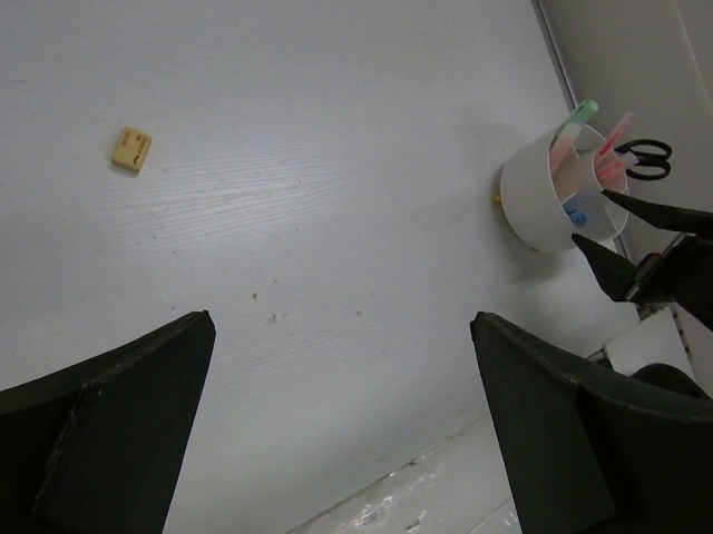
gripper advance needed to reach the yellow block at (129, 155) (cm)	22.2
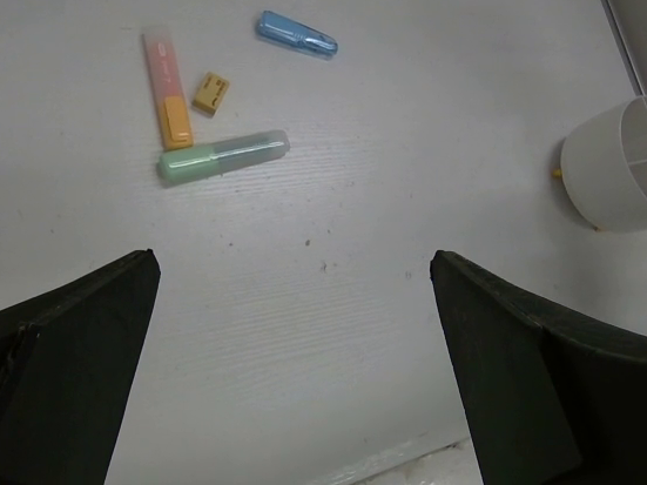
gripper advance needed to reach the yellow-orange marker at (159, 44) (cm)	28.8
